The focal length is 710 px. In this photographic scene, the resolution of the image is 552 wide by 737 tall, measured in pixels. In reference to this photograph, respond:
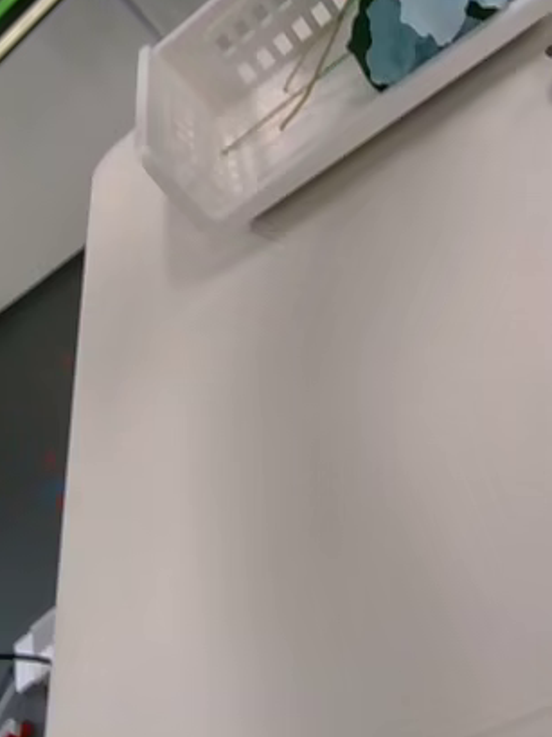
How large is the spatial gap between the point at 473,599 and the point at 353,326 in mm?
212

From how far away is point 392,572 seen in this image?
1.222 feet

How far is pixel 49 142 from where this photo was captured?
2.410 meters

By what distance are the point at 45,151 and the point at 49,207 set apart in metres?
0.229

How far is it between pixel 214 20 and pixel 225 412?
0.456 m

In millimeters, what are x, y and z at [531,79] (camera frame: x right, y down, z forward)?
(191, -216, 527)

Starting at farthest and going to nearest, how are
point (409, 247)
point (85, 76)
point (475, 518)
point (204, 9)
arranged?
point (85, 76) → point (204, 9) → point (409, 247) → point (475, 518)

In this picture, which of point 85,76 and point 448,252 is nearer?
point 448,252

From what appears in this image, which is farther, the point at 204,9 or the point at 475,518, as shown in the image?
the point at 204,9

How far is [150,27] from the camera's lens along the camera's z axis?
7.045ft

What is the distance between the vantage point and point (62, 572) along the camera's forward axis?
542 millimetres

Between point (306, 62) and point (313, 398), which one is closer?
point (313, 398)

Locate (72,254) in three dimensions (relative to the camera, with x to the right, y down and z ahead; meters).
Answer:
(-0.801, -0.452, 2.750)

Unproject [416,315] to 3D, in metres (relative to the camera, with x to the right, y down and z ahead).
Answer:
(0.091, -0.035, 0.464)

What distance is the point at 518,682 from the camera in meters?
0.309

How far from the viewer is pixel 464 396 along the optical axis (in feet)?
1.335

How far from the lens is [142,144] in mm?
598

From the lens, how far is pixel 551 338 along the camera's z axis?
39.4 centimetres

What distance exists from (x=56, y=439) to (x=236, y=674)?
182.8 centimetres

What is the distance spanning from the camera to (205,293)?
636mm

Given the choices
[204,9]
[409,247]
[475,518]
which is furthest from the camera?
[204,9]

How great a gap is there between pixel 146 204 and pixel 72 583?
46.7 cm

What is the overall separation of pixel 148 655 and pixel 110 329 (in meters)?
0.356
